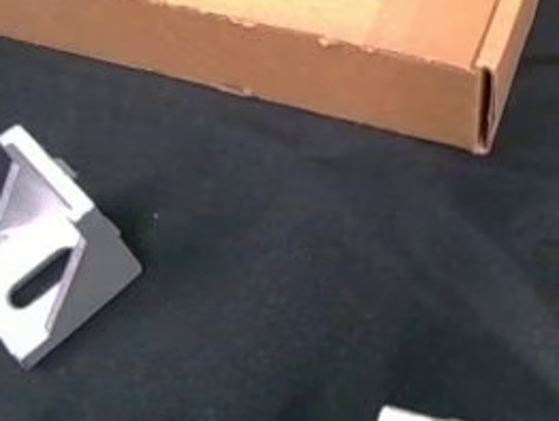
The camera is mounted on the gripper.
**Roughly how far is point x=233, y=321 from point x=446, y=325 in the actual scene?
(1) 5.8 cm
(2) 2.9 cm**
(1) 5.8 cm

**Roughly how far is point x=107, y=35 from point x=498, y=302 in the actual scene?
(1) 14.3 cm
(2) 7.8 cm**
(1) 14.3 cm

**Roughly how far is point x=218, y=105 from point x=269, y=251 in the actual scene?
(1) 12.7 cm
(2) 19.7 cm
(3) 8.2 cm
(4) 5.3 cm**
(4) 5.3 cm

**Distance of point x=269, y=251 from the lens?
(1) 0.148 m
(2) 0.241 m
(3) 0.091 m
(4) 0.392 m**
(2) 0.241 m

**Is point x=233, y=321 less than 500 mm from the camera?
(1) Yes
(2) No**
(1) Yes

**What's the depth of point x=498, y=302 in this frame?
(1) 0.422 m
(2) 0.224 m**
(2) 0.224 m

